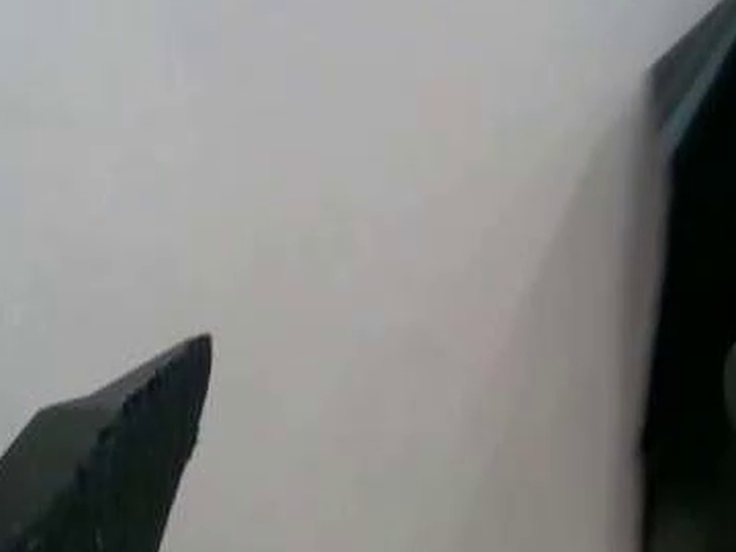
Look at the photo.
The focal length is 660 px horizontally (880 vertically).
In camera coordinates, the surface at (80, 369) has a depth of 0.449 m.
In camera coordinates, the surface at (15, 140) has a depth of 0.428 m.
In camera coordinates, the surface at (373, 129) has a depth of 0.416 m.
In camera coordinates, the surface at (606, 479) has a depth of 0.445 m.
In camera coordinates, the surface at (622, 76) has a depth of 0.402 m.
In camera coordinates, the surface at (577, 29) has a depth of 0.400 m.
